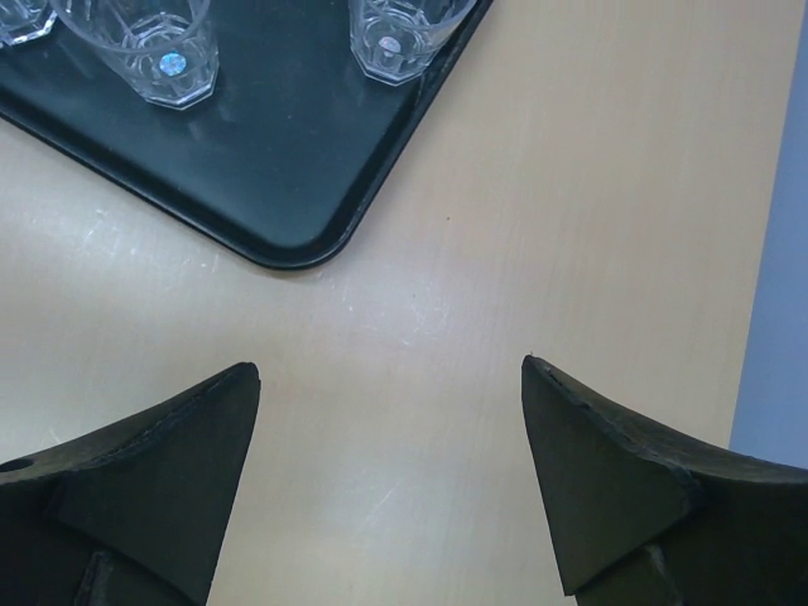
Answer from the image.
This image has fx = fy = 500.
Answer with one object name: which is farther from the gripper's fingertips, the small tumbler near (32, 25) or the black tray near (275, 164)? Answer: the small tumbler
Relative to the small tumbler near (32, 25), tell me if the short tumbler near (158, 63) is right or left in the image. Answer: right
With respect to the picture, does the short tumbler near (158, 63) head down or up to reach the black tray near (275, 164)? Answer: down
